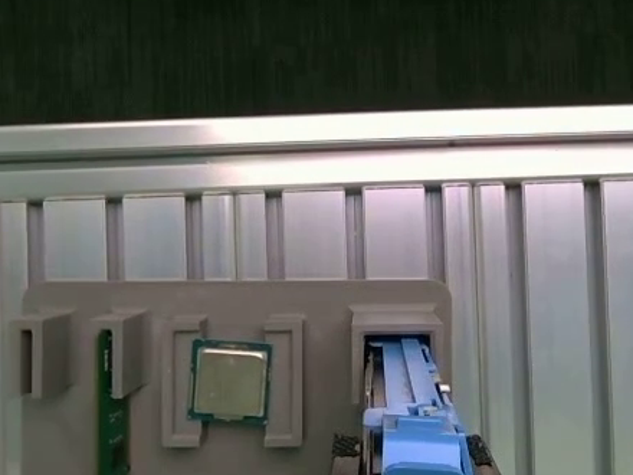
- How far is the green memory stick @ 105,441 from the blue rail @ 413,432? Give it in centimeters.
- Around 18 centimeters.
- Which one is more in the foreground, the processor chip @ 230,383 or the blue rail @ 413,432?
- The blue rail.
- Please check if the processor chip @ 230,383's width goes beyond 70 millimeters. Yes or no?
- no
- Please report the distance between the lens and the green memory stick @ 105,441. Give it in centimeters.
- I'd say 25 centimeters.
